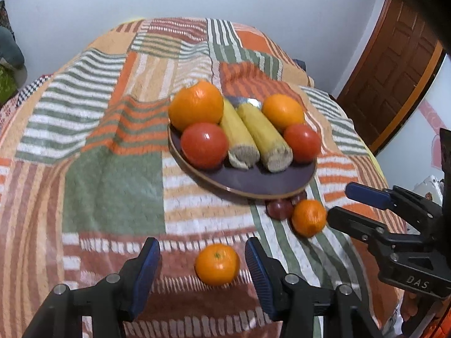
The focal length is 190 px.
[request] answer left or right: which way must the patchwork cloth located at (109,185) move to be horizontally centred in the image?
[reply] Right.
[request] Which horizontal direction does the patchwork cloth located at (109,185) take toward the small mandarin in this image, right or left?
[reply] Right.
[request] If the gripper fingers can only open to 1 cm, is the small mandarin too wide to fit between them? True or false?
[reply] True.
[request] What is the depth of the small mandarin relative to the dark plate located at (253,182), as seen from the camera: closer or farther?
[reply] Closer.
